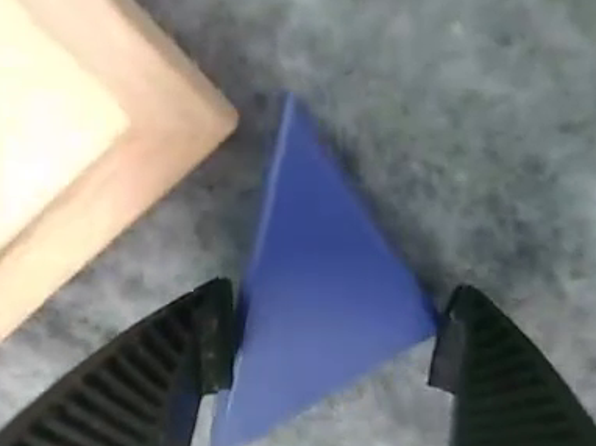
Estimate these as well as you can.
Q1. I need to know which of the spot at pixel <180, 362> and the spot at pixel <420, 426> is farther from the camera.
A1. the spot at pixel <420, 426>

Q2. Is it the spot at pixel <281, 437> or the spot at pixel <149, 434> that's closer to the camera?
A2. the spot at pixel <149, 434>

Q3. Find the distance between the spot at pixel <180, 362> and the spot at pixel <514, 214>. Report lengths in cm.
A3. 5.9 cm

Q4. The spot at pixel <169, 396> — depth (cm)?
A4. 9.8 cm

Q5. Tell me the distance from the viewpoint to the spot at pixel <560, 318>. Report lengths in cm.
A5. 12.5 cm

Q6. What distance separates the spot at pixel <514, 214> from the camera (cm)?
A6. 11.8 cm

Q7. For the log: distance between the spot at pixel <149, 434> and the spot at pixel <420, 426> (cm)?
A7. 6.2 cm

